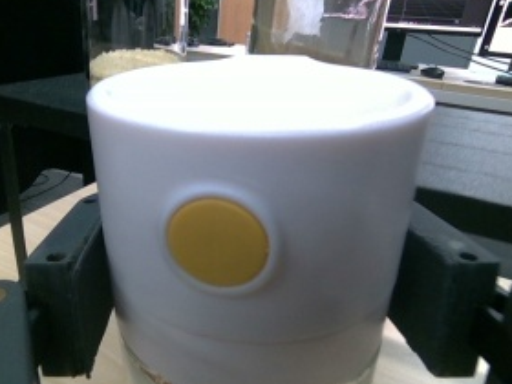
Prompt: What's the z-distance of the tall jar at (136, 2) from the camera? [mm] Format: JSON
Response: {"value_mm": 200}

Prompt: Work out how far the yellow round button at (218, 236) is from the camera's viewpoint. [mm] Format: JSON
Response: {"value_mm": 58}

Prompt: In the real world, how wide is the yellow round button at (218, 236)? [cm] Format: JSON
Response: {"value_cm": 1.5}

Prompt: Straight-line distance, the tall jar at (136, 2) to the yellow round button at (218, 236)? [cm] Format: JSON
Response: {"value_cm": 17.9}

